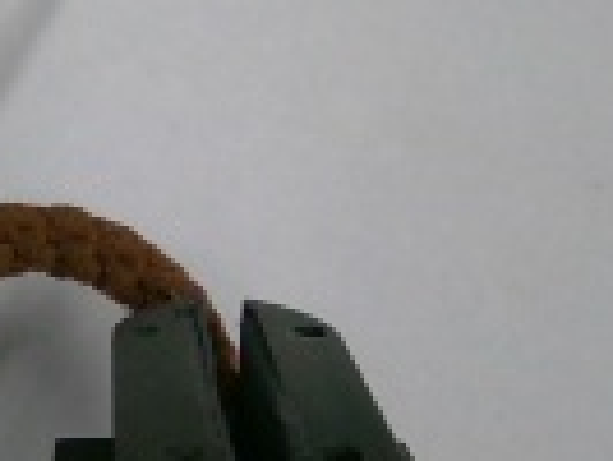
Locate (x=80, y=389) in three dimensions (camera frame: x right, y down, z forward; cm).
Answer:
(-2.9, 2.0, 12.4)

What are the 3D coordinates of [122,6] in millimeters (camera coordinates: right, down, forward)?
(-27, -32, 146)

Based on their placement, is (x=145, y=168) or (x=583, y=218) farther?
(x=583, y=218)

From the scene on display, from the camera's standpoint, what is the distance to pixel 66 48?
14.0 cm

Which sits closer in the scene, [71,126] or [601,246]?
[71,126]

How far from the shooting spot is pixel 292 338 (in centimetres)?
9.6

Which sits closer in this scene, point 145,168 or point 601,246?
point 145,168

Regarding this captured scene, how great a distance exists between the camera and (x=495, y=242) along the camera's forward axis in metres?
0.15

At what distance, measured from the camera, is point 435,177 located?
0.15 m

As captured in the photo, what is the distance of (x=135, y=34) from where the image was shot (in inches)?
5.70

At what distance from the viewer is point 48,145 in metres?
0.13

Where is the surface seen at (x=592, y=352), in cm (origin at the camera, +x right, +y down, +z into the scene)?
(4.0, 1.8, 15.2)

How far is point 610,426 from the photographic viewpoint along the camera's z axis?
0.15m

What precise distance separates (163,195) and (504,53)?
6.1cm

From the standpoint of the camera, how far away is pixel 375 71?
0.16 m

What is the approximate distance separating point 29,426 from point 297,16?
0.07 metres

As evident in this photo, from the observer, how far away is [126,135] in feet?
0.46

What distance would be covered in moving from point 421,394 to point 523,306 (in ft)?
0.07

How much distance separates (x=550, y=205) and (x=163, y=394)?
0.296ft

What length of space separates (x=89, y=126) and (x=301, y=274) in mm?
36

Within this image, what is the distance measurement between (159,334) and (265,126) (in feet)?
0.19
